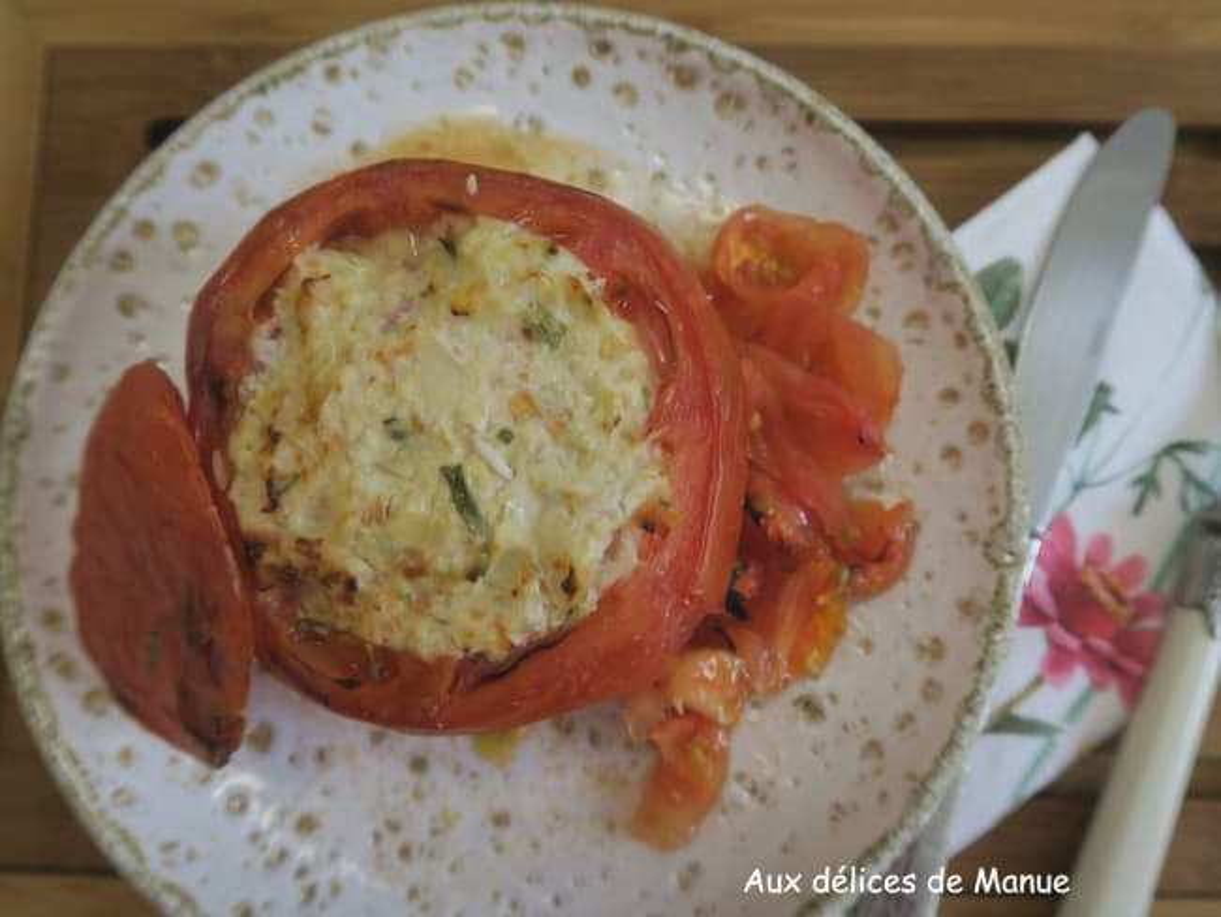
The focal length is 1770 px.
Give me the width of the knife blade seen at (1084, 294), please. Round it. 2 centimeters
